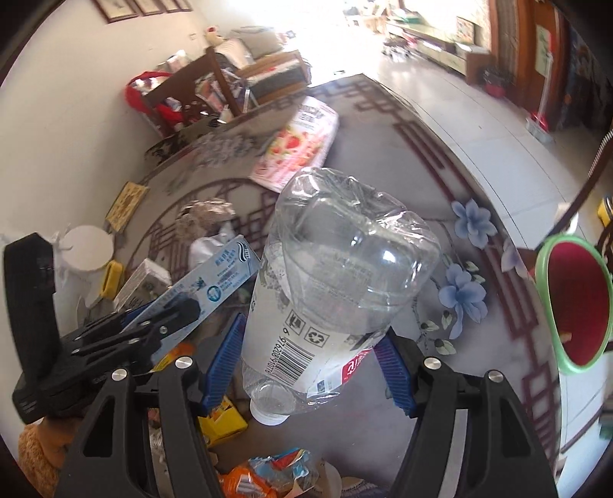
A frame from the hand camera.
Give me the depth of point (484, 314). Measure in mm.
=> 180
Depth reading at the table at (421, 161) in mm?
=> 280
What's the straight distance from the table at (421, 161) over to the toothpaste box at (214, 287) in mm?
=> 300
please estimate depth for the toothpaste box at (214, 287)
Measure in mm.
=> 186
Let me know the depth of point (334, 212). Measure in mm.
=> 79
Point (462, 309) vs point (340, 229), which is nearer the lens?
=> point (340, 229)
What's the as-the-crow-flies distance from point (145, 180) to point (334, 212) in mm?
=> 752
